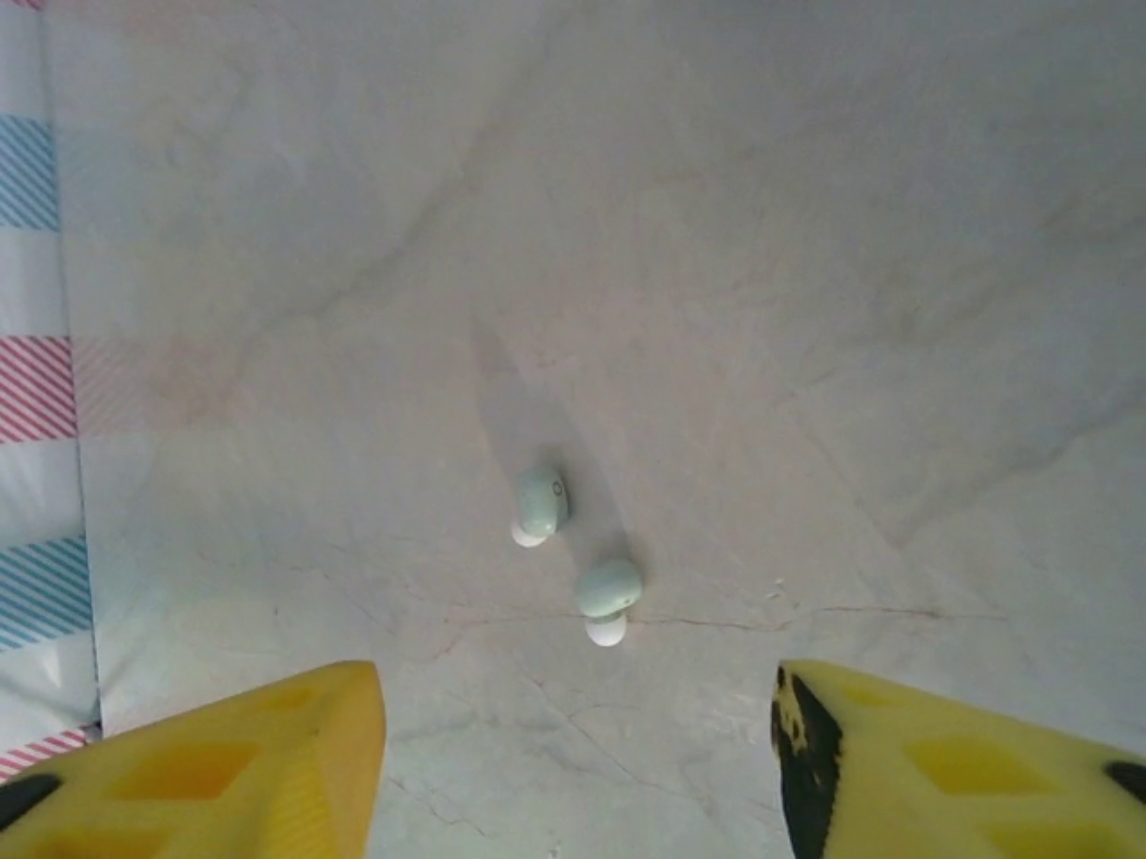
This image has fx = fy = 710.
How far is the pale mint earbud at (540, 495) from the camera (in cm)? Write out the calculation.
True span ≈ 2.3 cm
Edge pixels: (540, 467), (540, 543)
Span in pixels = 543 − 467 = 76 px
Distance from the camera = focal length × true span ÷ span in pixels = 710 × 2.3 ÷ 76 = 21.5 cm
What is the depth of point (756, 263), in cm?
17.4
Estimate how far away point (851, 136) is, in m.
0.156
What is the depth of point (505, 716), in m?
0.250
